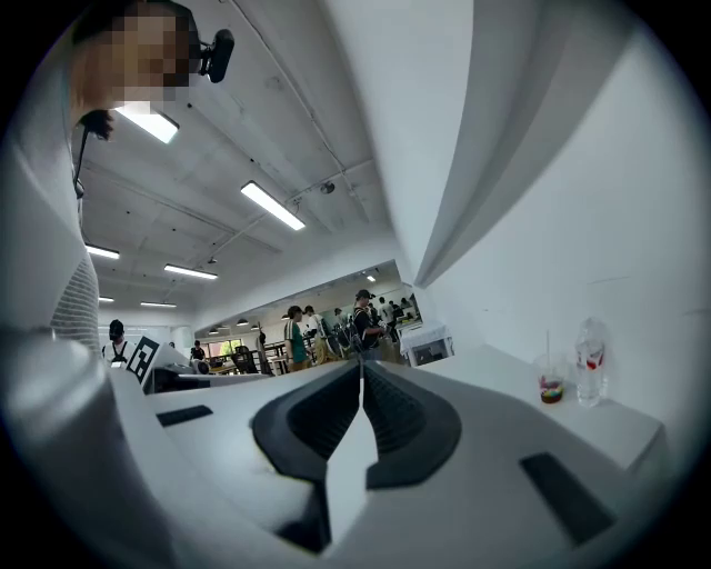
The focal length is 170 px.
Nearer to camera: pixel x=211, y=247, or pixel x=347, y=125?

Pixel x=347, y=125 sits closer.

How far does the camera sit from pixel x=384, y=263?

It's 3.58 meters away.

Compare pixel x=396, y=213 with pixel x=304, y=245: which one is closer to the camera?

It's pixel x=396, y=213.

I want to know how far pixel x=396, y=213 is from pixel x=211, y=247.

It's about 4.15 meters.

